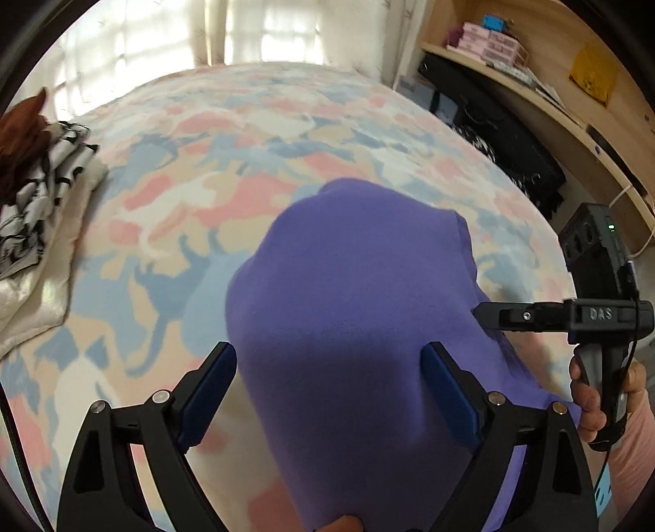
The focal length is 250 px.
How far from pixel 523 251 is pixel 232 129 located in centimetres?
47.9

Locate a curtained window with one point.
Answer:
(245, 37)

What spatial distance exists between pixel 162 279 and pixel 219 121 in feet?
1.049

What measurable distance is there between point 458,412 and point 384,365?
4.2cm

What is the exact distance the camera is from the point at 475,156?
424mm

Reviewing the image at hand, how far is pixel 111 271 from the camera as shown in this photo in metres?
0.170

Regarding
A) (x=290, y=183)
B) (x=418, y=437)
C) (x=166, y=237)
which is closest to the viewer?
(x=418, y=437)

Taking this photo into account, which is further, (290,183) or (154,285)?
(290,183)

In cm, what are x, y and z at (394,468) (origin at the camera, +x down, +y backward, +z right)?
(8.9, -8.8, 3.2)

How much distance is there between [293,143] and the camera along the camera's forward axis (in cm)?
32.5

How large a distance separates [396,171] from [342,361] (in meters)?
0.303

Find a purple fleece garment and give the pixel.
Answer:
(351, 310)

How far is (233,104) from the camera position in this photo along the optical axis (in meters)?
0.393

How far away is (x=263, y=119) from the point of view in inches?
14.25

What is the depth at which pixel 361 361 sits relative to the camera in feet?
0.352

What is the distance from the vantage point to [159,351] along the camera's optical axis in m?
0.146

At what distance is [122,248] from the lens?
184 millimetres

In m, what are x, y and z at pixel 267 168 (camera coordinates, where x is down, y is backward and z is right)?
(-0.131, -0.280, -0.070)

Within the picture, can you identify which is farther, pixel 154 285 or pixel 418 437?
pixel 154 285
